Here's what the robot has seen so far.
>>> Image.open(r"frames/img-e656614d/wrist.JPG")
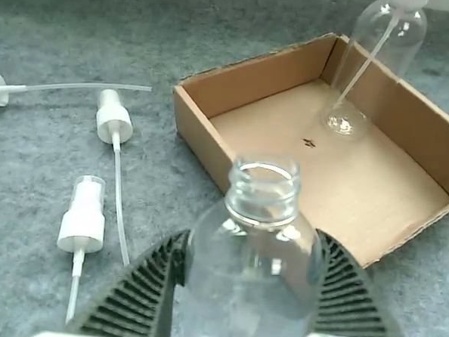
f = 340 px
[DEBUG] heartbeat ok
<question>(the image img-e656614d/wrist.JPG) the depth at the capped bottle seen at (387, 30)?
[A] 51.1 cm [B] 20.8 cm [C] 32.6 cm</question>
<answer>B</answer>
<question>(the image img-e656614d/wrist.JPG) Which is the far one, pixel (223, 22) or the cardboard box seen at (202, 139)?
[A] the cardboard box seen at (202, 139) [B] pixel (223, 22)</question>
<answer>B</answer>
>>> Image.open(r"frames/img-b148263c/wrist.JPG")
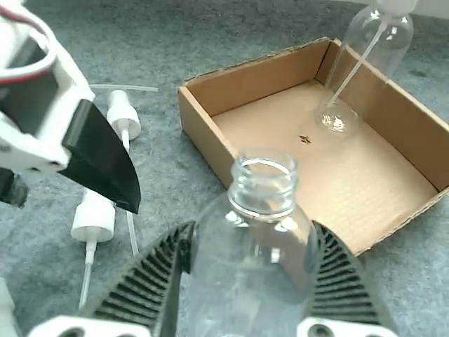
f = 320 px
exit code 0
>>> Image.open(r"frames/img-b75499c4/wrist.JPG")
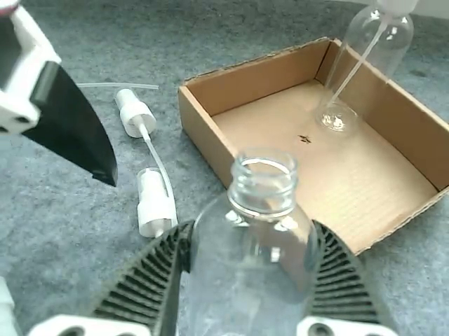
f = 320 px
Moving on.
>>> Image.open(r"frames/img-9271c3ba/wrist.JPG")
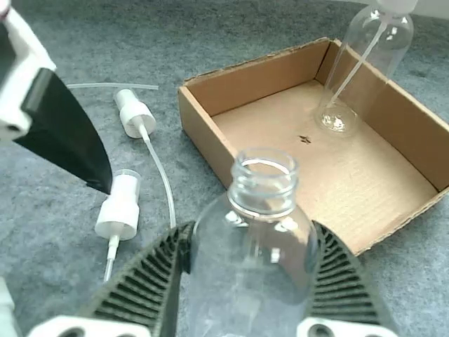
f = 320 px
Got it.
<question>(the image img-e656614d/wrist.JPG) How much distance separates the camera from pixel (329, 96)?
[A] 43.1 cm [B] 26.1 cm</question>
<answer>B</answer>
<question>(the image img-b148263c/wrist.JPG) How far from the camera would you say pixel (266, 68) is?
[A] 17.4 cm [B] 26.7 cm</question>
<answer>B</answer>
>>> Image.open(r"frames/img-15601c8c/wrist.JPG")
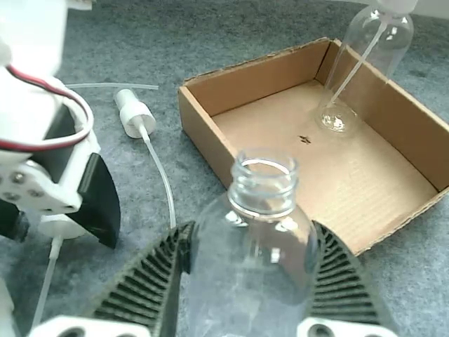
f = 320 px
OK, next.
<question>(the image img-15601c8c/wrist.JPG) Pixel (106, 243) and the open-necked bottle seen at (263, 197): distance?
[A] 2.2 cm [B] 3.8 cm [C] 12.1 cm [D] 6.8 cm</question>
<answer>C</answer>
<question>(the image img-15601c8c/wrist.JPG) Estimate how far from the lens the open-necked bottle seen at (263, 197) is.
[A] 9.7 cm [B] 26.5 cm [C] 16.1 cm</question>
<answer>A</answer>
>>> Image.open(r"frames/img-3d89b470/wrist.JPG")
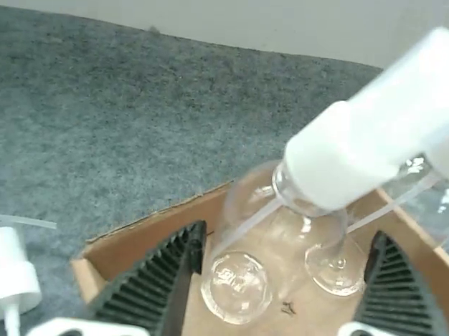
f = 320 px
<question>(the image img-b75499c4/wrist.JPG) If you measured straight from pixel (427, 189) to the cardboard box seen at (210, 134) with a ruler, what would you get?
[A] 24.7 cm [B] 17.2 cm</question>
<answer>B</answer>
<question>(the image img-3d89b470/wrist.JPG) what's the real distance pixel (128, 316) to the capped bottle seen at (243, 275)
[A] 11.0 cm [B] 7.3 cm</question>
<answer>A</answer>
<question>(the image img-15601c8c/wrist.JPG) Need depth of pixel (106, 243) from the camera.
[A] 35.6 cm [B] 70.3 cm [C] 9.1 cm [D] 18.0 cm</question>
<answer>D</answer>
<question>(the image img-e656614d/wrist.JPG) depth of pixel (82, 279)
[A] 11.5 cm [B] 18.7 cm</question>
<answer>B</answer>
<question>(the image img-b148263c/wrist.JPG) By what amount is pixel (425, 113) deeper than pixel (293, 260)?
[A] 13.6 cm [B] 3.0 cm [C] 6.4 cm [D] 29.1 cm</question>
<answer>A</answer>
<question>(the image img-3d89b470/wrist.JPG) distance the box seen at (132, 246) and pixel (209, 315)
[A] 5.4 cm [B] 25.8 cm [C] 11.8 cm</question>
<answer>A</answer>
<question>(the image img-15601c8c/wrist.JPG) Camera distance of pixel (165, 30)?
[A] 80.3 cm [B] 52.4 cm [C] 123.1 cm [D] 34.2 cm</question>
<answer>D</answer>
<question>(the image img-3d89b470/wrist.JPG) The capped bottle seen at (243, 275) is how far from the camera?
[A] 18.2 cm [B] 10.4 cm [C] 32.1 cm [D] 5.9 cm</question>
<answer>A</answer>
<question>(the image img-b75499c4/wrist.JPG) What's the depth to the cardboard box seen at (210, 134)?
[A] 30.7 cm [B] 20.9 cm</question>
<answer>B</answer>
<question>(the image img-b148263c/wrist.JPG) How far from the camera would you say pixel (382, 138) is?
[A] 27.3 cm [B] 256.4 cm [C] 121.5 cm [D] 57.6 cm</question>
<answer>A</answer>
